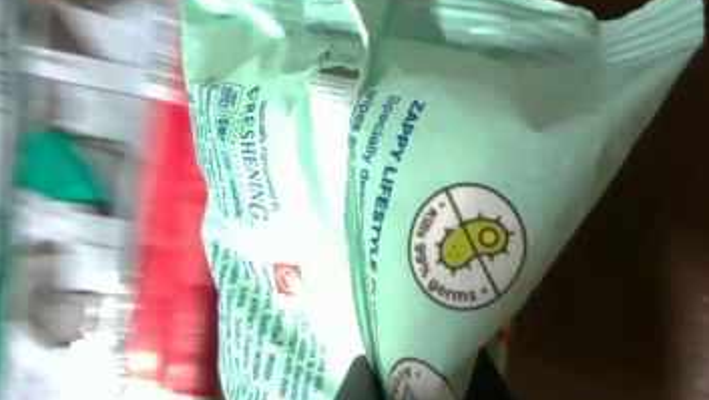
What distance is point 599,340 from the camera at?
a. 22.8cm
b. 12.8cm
b
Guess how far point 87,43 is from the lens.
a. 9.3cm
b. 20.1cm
b
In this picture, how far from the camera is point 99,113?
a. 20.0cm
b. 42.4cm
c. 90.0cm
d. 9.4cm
a
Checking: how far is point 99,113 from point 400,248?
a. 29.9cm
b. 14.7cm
b
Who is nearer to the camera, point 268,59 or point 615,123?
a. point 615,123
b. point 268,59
a
